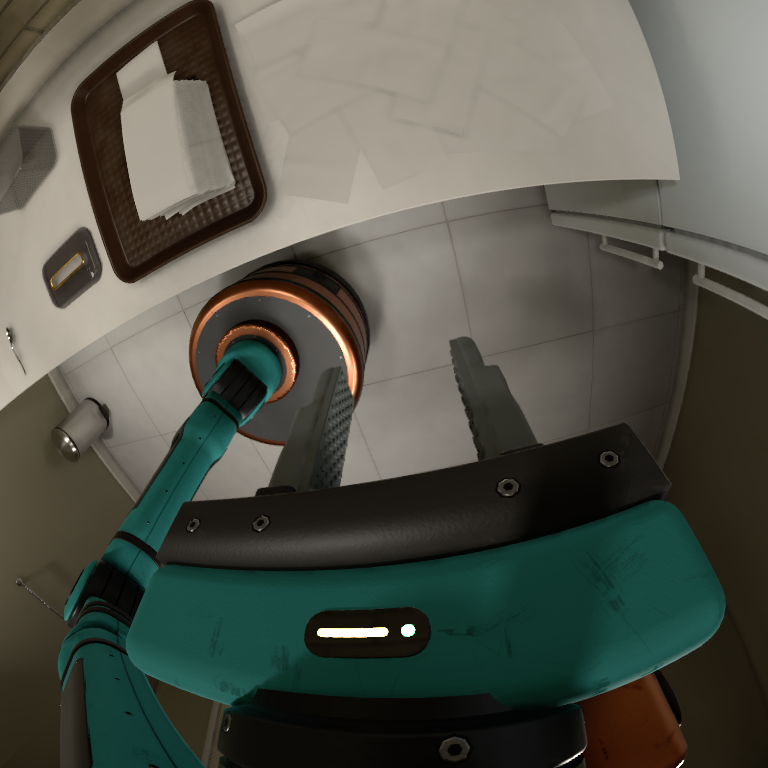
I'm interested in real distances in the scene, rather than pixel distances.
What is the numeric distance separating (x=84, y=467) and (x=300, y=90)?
243.7 cm

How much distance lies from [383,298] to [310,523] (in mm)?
1317

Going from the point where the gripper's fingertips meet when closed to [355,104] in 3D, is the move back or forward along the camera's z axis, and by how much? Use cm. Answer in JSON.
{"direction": "forward", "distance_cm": 17.5}

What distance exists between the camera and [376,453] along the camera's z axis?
5.649 ft

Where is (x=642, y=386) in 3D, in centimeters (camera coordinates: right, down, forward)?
(144.8, 1.4, 150.8)

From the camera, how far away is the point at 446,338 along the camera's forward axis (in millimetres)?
1407

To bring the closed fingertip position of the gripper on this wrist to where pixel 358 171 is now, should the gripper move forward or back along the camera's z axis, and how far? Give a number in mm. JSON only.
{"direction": "forward", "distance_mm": 223}

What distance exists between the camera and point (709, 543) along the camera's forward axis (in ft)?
3.81

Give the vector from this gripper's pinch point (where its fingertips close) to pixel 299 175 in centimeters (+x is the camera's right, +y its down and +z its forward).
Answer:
(-11.8, -26.8, 22.3)

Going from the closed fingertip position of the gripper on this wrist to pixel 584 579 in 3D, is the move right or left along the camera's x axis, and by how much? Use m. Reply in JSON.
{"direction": "right", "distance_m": 0.021}

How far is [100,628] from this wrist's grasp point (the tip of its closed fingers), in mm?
362

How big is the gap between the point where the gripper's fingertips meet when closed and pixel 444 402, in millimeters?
1441

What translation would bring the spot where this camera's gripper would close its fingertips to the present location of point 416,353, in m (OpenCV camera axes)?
(0.133, -0.125, 1.291)

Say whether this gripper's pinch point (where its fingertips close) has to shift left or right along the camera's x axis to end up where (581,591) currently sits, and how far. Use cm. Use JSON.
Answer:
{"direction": "right", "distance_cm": 2.0}

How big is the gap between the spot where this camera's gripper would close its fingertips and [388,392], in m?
1.39

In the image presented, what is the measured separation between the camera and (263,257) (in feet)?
4.06

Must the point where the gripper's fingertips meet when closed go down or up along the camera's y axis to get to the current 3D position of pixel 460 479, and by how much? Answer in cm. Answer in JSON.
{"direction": "down", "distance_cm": 2.4}

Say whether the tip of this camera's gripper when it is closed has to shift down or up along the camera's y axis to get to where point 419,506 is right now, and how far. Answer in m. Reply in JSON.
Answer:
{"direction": "down", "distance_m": 0.028}

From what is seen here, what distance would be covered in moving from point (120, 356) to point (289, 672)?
2.02 meters

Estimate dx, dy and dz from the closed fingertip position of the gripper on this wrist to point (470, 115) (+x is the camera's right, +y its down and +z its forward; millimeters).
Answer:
(105, -342, 179)
